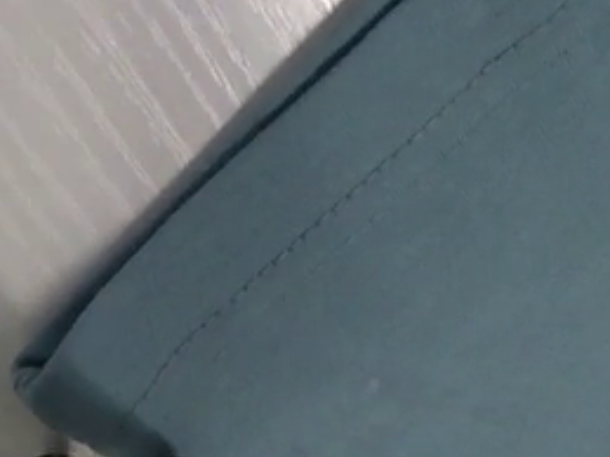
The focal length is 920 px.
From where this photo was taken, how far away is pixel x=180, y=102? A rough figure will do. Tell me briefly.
In this image, the depth of pixel x=180, y=102 is roughly 12 centimeters.
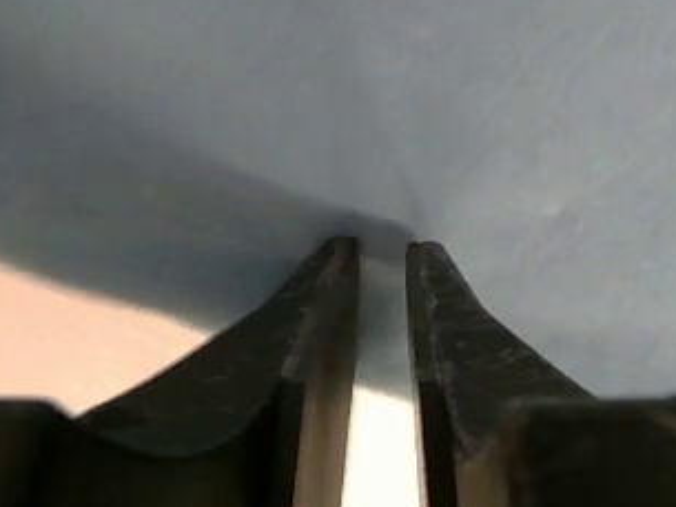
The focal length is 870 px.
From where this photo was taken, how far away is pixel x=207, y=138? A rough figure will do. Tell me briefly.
In this image, the depth of pixel x=207, y=138 is roughly 14 centimeters.
